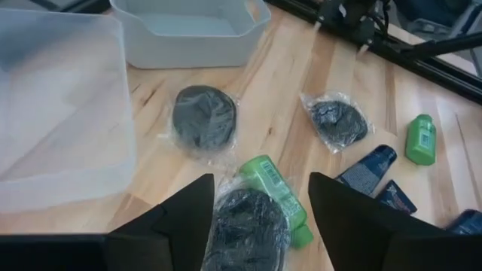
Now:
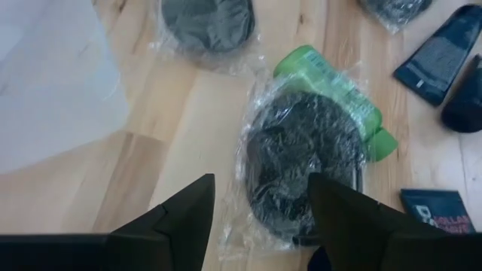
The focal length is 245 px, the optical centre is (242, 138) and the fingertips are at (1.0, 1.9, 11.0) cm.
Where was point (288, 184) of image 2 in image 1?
[230, 254]
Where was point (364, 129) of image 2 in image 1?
[290, 223]
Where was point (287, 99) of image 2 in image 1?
[239, 194]
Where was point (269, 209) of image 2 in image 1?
[212, 269]
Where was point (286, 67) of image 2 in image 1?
[247, 168]
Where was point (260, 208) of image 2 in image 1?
[206, 267]
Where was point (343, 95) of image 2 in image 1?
[280, 196]
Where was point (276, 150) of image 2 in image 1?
[224, 228]
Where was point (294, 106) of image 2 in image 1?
[243, 199]
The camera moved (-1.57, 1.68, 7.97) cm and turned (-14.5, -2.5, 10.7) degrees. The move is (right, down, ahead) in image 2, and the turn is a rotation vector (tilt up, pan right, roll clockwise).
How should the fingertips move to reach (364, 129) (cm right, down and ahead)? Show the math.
Same point in image 1: (290, 223)
Lens distortion: small
Corrected for the turn = (290, 223) rotated by (14.5, 2.5, -10.7) degrees = (307, 148)
Shift in x = 307 − 364 = -57 px
Pixels from centre = 307 − 242 = 65 px
Depth = (focal length × move right − pixels from centre × move ahead) ÷ shift = (245 × (-1.57) − 65 × 7.97) ÷ (-57) = (-384.65 − 518.05) ÷ (-57) = -902.7 ÷ (-57) = 15.8 cm
Right of the camera = (x − centre x) × depth ÷ focal length = (364 − 242) × 15.8 ÷ 245 = 7.9 cm
Down from the camera = (y − centre y) × depth ÷ focal length = (129 − 138) × 15.8 ÷ 245 = -0.6 cm
From the fingertips = (right, down, depth) − fingertips = (7.9, -0.6, 15.8) − (1.0, 1.9, 11.0) = (6.9, -2.5, 4.8) cm
Between the fingers? no
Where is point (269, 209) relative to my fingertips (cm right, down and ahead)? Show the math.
Same point in image 1: (212, 269)
Lens distortion: small
Corrected for the turn = (212, 269) rotated by (14.5, 2.5, -10.7) degrees = (242, 199)
Shift in x = 242 − 269 = -27 px
Pixels from centre = 242 − 242 = 0 px
Depth = (focal length × move right − pixels from centre × move ahead) ÷ shift = (245 × (-1.57) − 0 × 7.97) ÷ (-27) = (-384.65 − 0) ÷ (-27) = -384.65 ÷ (-27) = 14.2 cm
Right of the camera = (x − centre x) × depth ÷ focal length = (269 − 242) × 14.2 ÷ 245 = 1.6 cm
Down from the camera = (y − centre y) × depth ÷ focal length = (209 − 138) × 14.2 ÷ 245 = 4.1 cm
From the fingertips = (right, down, depth) − fingertips = (1.6, 4.1, 14.2) − (1.0, 1.9, 11.0) = (0.6, 2.2, 3.2) cm
Between the fingers? no
